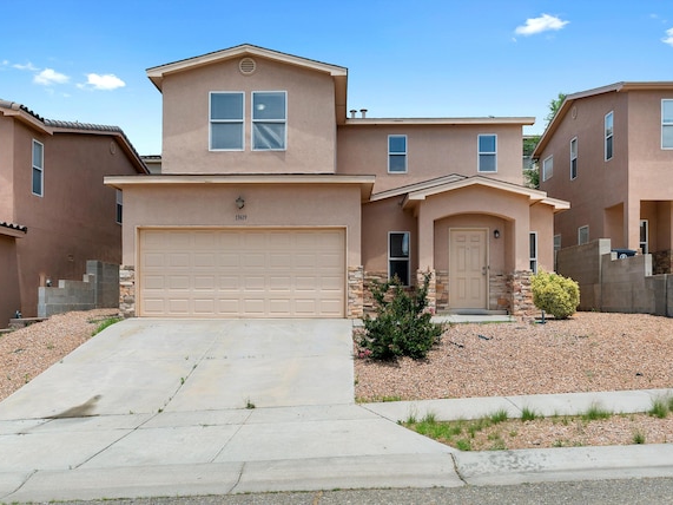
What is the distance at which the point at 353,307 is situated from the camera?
14.6 meters

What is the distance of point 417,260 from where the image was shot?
16.5 meters

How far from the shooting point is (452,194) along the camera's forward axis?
15659mm

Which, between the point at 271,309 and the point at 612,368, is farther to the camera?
the point at 271,309

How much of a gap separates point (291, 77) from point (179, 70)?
2991 mm

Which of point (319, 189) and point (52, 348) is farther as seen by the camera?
point (319, 189)

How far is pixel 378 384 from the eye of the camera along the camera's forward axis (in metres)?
9.50

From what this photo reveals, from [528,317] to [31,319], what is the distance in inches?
517

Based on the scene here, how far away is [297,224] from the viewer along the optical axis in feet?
48.2

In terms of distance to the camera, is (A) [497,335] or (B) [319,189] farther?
(B) [319,189]

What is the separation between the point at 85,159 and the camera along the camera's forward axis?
19325 mm

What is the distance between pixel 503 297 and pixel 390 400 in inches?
328

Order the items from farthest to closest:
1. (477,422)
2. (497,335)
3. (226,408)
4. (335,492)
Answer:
1. (497,335)
2. (226,408)
3. (477,422)
4. (335,492)

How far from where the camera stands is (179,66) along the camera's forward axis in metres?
15.3

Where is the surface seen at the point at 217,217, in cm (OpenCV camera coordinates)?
(-304, -89, 1471)

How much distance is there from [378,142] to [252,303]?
771 cm

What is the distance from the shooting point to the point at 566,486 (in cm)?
555

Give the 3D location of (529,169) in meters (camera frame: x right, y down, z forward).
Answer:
(11.68, -5.02, 35.09)

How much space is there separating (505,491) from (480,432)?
1606mm

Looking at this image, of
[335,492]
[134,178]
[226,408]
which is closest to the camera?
[335,492]

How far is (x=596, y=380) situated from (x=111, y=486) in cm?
735

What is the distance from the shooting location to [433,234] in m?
15.7

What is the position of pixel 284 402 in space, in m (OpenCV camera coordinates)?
(-0.80, 2.32, 8.91)
